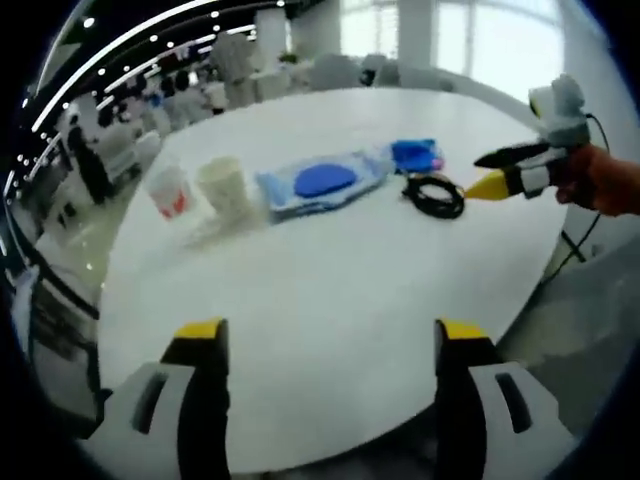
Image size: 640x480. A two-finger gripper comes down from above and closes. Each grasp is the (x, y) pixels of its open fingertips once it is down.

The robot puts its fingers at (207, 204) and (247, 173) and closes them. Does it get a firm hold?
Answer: Yes

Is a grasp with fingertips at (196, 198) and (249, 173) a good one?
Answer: Yes

